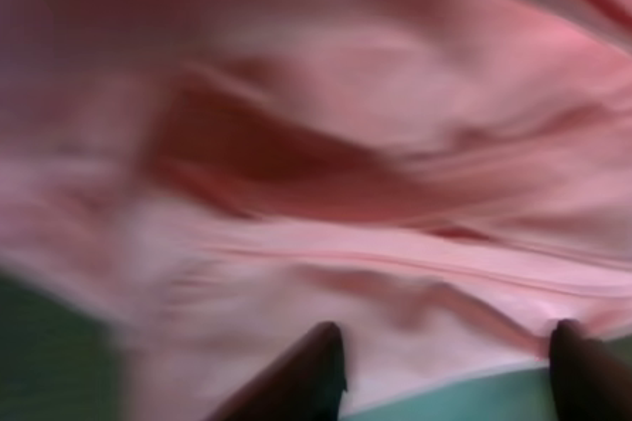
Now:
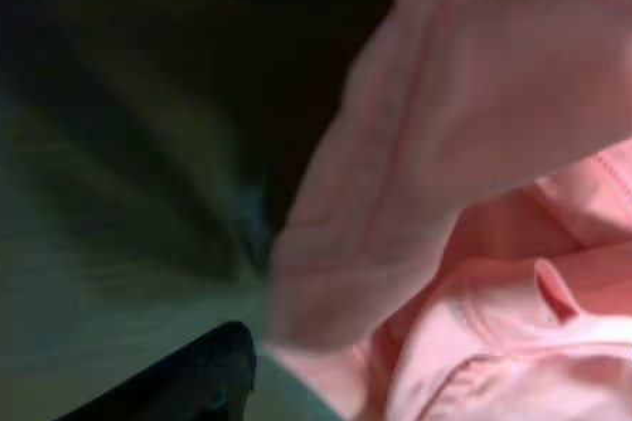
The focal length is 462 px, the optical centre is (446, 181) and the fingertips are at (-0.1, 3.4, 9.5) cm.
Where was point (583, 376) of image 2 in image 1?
[345, 285]
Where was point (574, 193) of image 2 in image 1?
[291, 108]
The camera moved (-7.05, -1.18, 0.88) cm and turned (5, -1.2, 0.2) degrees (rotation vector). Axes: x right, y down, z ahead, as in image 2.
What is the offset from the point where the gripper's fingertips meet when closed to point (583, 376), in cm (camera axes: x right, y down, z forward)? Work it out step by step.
Same point in image 1: (345, 285)
Lens distortion: small
Corrected for the turn = (345, 285) rotated by (-5, 1.2, -0.2) degrees = (353, 328)
Parallax in x = 353 - 583 = -230 px
Pixels from centre = 353 - 446 = -93 px
Depth = (focal length · move right - pixels from centre · move ahead) / parallax = (462 · (-7.05) - (-93) · 0.88) / (-230) = (-3257.1 - (-81.84)) / (-230) = -3175.26 / (-230) = 13.8 cm
Right of the camera = (x - centre x) · depth / focal length = (583 - 446) · 13.8 / 462 = 4.1 cm
Down from the camera = (y - centre y) · depth / focal length = (376 - 181) · 13.8 / 462 = 5.8 cm
From the fingertips = (right, down, depth) - fingertips = (4.1, 5.8, 13.8) - (-0.1, 3.4, 9.5) = (4.2, 2.4, 4.3) cm
Between the fingers? no
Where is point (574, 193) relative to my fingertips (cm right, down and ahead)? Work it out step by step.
Same point in image 1: (291, 108)
Lens distortion: small
Corrected for the turn = (291, 108) rotated by (-5, 1.2, -0.2) degrees = (303, 150)
Parallax in x = 303 - 574 = -271 px
Pixels from centre = 303 - 446 = -143 px
Depth = (focal length · move right - pixels from centre · move ahead) / parallax = (462 · (-7.05) - (-143) · 0.88) / (-271) = (-3257.1 - (-125.84)) / (-271) = -3131.26 / (-271) = 11.6 cm
Right of the camera = (x - centre x) · depth / focal length = (574 - 446) · 11.6 / 462 = 3.2 cm
Down from the camera = (y - centre y) · depth / focal length = (193 - 181) · 11.6 / 462 = 0.3 cm
From the fingertips = (right, down, depth) - fingertips = (3.2, 0.3, 11.6) - (-0.1, 3.4, 9.5) = (3.3, -3.1, 2.1) cm
Between the fingers? no
